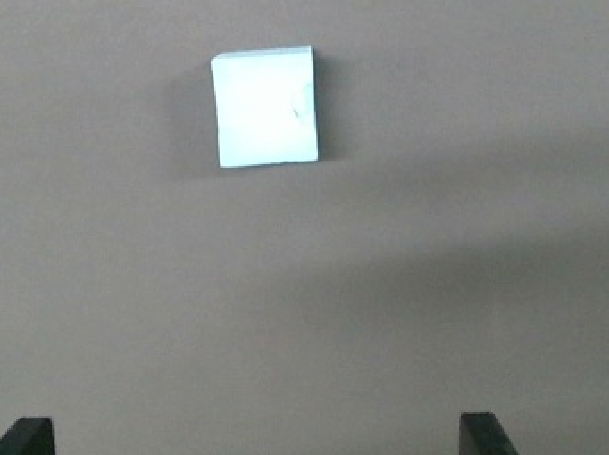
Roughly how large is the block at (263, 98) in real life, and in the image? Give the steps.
Physical span: about 6.6 cm
Endpoints: (261, 51), (268, 163)
Apparent span = sqrt((268 - 261)^2 + (163 - 51)^2) = 112 px
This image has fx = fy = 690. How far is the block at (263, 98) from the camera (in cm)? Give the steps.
Depth = focal length * physical span / apparent span = 690 * 6.6 / 112 = 40.7 cm
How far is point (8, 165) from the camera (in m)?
0.467
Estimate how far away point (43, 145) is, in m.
0.464
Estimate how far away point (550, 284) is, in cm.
48.5
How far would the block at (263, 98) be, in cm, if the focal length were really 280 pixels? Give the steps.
Depth = focal length * physical span / apparent span = 280 * 6.6 / 112 = 16.5 cm
